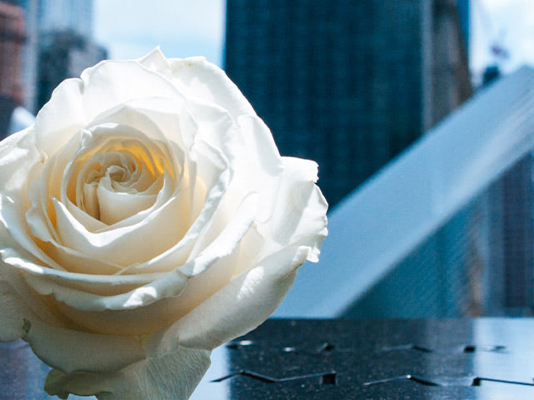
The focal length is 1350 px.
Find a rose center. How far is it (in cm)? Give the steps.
Pixel: (117, 183)
Edges: (78, 204), (156, 165)
Size in the image = √((156 - 78)² + (204 - 165)²) = 87 px
Real size ≈ 2.2 cm
Distance = focal length × real size / size in the image = 1350 × 2.2 / 87 = 34.1 cm
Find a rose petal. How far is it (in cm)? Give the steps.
Pixel: (234, 306)
Edges: (150, 354), (310, 253)
Size in the image = √((310 - 150)² + (354 - 253)²) = 189 px
Real size ≈ 4.5 cm
Distance = focal length × real size / size in the image = 1350 × 4.5 / 189 = 32.1 cm
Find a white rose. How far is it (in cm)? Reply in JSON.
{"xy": [132, 232], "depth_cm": 31.7}
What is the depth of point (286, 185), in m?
0.340
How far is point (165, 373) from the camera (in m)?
0.330
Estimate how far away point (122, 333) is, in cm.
32.8
